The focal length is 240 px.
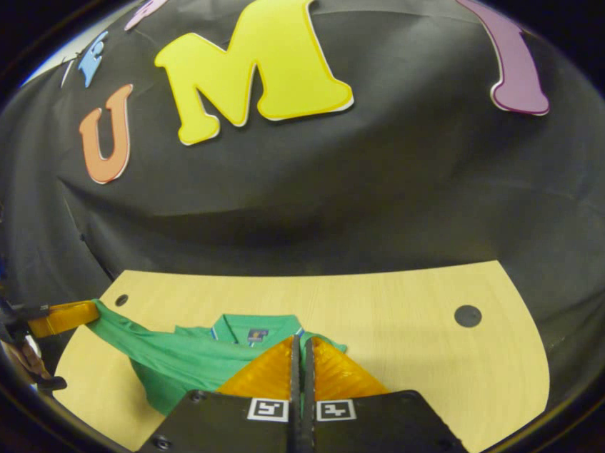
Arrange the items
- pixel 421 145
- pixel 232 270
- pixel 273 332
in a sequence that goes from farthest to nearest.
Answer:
pixel 232 270 > pixel 273 332 > pixel 421 145

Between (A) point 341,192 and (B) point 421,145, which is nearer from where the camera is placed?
(B) point 421,145

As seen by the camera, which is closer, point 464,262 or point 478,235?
point 478,235

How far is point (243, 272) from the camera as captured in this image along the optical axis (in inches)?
22.43

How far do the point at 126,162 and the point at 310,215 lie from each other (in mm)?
497

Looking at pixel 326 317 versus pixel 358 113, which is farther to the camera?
pixel 326 317

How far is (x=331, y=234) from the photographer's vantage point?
43.9 centimetres

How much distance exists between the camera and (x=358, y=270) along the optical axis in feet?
1.564

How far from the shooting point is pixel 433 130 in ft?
0.892

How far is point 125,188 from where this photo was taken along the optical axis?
482 mm

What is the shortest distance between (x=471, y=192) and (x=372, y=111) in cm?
22.7

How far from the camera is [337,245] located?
1.482 feet

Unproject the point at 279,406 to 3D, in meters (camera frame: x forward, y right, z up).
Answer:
(0.056, -0.008, -0.071)

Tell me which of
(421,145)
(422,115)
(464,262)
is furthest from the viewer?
(464,262)

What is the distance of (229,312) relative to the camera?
41.0 cm

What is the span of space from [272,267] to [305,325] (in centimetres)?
20.7

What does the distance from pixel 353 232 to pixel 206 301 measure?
35.3 cm

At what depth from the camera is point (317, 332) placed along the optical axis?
343 millimetres

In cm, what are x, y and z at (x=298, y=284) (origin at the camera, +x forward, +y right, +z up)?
(45.7, -0.9, -13.5)

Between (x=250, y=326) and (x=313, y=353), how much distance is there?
1.003 ft

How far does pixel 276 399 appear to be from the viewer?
0.216ft

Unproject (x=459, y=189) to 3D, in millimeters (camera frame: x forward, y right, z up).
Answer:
(317, 266, 76)

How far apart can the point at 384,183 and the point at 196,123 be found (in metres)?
0.358
